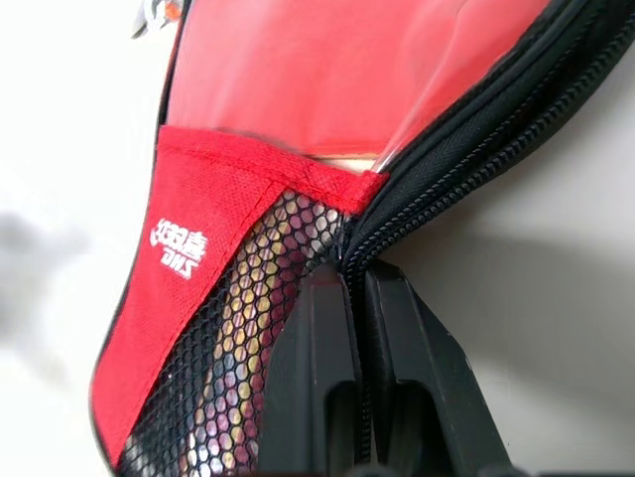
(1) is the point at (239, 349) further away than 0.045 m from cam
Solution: Yes.
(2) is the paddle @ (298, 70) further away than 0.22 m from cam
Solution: No.
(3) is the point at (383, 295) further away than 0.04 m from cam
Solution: Yes.
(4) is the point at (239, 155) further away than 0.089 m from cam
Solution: Yes.
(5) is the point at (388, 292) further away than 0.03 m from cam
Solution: Yes.
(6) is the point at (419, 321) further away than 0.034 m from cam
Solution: Yes.
